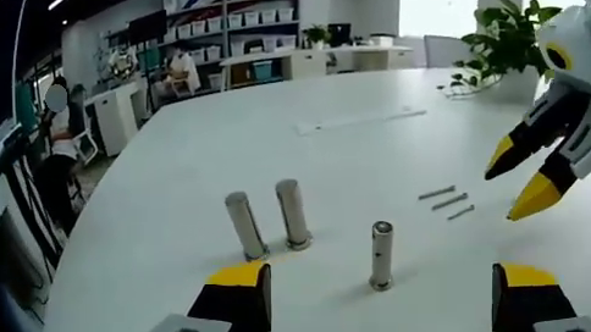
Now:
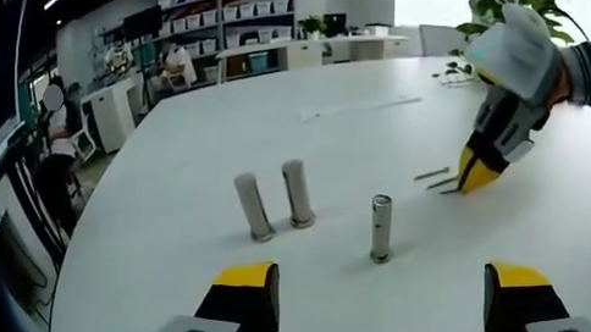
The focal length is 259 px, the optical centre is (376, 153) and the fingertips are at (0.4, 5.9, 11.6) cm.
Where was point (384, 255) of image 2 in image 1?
[384, 283]
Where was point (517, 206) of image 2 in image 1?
[525, 228]
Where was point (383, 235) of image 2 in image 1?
[384, 263]
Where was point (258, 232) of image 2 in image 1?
[251, 254]
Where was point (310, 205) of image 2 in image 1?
[307, 226]
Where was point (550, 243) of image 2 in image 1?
[559, 265]
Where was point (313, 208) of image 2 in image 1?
[309, 229]
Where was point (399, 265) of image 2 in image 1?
[401, 292]
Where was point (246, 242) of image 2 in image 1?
[238, 261]
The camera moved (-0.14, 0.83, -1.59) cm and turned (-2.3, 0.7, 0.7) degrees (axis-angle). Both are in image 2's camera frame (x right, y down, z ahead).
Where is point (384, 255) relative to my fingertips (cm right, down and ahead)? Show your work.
Same point in image 1: (384, 283)
Lens distortion: too large to triangulate
Depth by eye ≈ 20.4 cm
Right of the camera ≈ 0.6 cm
Down from the camera ≈ 8.5 cm
Offset = (right, down, depth) − fingertips = (0.6, 8.5, 20.4) − (0.4, 5.9, 11.6) = (0.2, 2.6, 8.8) cm
Would closing now pinch that exact spot? no
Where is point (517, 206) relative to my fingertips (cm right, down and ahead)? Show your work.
Same point in image 1: (525, 228)
Lens distortion: too large to triangulate
Depth by eye ≈ 26.4 cm
Right of the camera ≈ 16.2 cm
Down from the camera ≈ 6.1 cm
Offset = (right, down, depth) − fingertips = (16.2, 6.1, 26.4) − (0.4, 5.9, 11.6) = (15.8, 0.2, 14.8) cm
Would closing now pinch that exact spot? no
